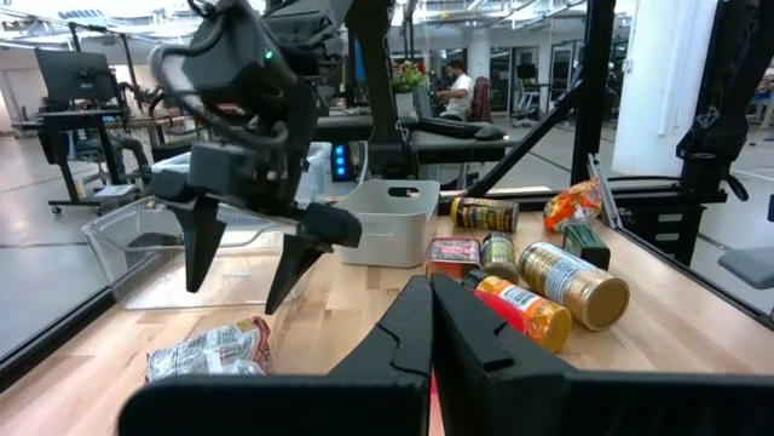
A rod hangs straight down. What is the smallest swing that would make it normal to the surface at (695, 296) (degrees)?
0
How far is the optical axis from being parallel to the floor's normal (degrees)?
73
